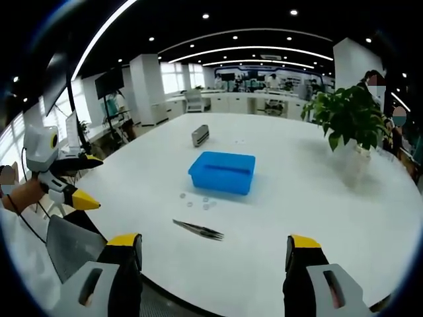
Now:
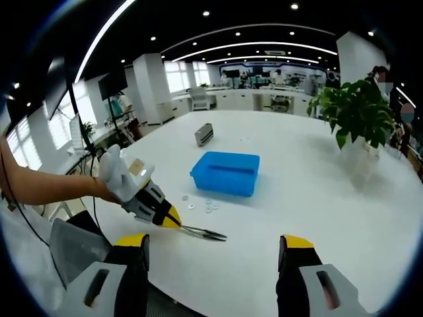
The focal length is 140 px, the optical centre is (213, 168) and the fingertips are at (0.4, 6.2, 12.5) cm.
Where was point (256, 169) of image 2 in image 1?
[251, 169]
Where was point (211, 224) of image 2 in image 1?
[208, 222]
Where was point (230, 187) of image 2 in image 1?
[227, 186]
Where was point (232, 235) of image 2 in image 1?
[230, 232]
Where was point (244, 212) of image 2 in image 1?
[241, 210]
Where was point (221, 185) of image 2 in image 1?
[218, 184]
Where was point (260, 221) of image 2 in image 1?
[256, 218]
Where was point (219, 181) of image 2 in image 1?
[217, 180]
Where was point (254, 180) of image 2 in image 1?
[250, 179]
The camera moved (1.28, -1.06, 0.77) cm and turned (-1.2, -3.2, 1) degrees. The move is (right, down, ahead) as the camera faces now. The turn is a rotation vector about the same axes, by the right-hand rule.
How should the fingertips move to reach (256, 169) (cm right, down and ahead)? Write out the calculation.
Match in image 1: (251, 169)
Lens distortion: small
With the camera's turn undone = (251, 169) rotated by (1.2, 3.2, -1) degrees = (260, 165)
Parallax in x = 260 − 256 = 4 px, too small to triangulate
Depth ≈ 33.4 cm
Right of the camera ≈ 10.6 cm
Down from the camera ≈ 0.1 cm
Offset = (right, down, depth) − fingertips = (10.6, 0.1, 33.4) − (0.4, 6.2, 12.5) = (10.2, -6.1, 20.9) cm
Would the fingertips close on that exact spot? no
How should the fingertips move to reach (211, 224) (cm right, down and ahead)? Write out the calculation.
Match in image 1: (208, 222)
Lens distortion: small
With the camera's turn undone = (208, 222) rotated by (1.2, 3.2, -1) degrees = (217, 219)
Parallax in x = 217 − 211 = 6 px, too small to triangulate
Depth ≈ 28.2 cm
Right of the camera ≈ -0.4 cm
Down from the camera ≈ 12.0 cm
Offset = (right, down, depth) − fingertips = (-0.4, 12.0, 28.2) − (0.4, 6.2, 12.5) = (-0.8, 5.8, 15.7) cm
Would the fingertips close on that exact spot? no
